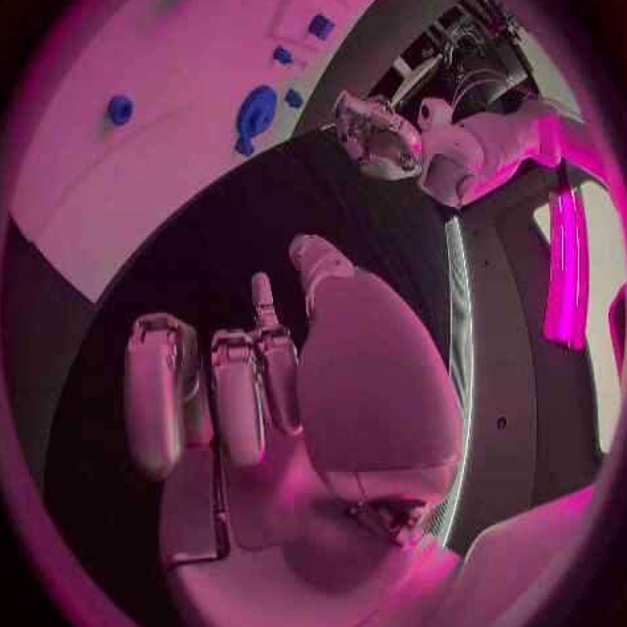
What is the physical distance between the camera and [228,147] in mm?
182

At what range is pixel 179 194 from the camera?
0.531ft

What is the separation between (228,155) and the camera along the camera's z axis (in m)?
0.195

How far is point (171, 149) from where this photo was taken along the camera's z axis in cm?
10.6

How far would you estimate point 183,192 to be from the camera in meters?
0.167

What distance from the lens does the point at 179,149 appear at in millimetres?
115

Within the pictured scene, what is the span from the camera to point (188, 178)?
0.519ft
